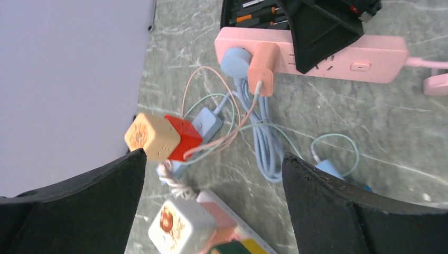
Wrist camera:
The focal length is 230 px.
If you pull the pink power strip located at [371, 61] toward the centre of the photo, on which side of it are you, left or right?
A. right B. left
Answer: B. left
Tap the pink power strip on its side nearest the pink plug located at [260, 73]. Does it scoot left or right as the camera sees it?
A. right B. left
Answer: A. right
